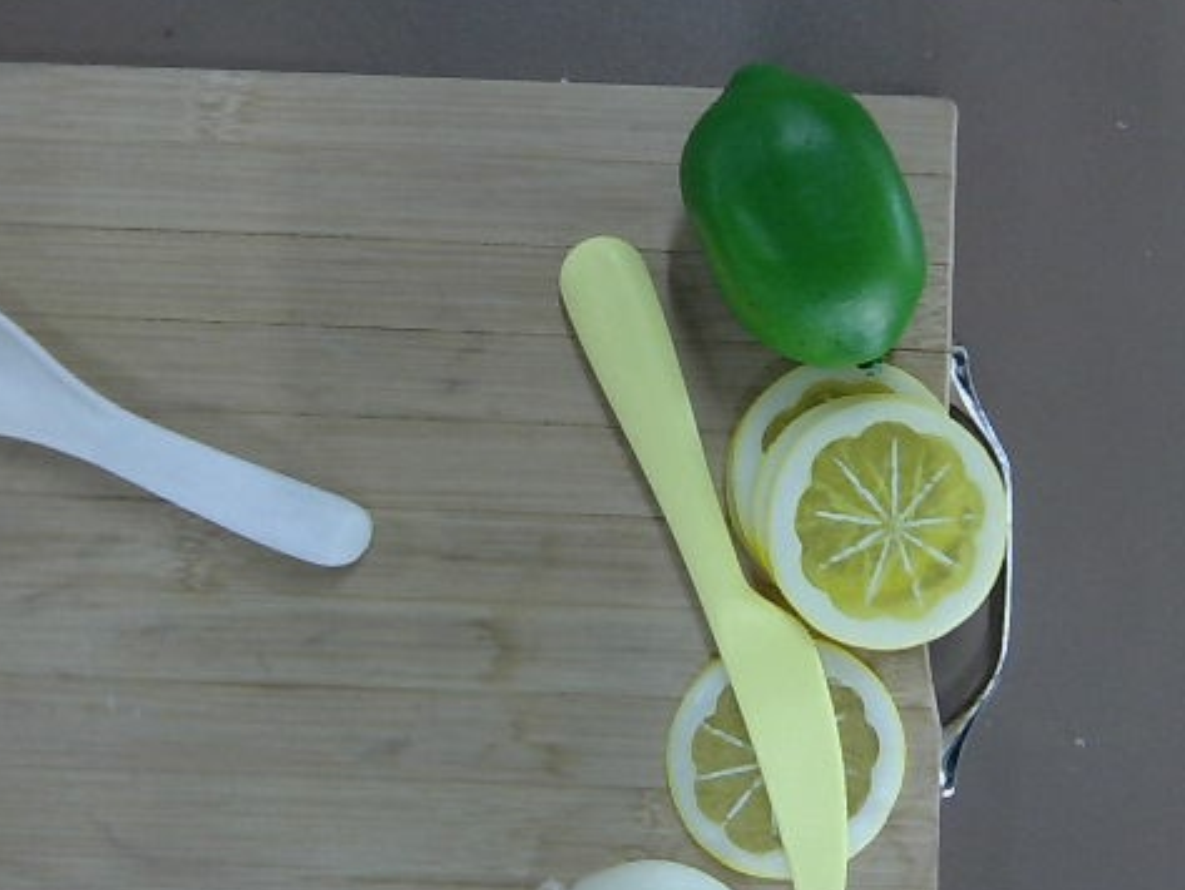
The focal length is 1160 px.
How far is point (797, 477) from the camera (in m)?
0.276
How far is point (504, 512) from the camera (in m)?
0.290
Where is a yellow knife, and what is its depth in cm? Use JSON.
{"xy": [767, 650], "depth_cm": 28.1}
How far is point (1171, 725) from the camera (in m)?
0.307
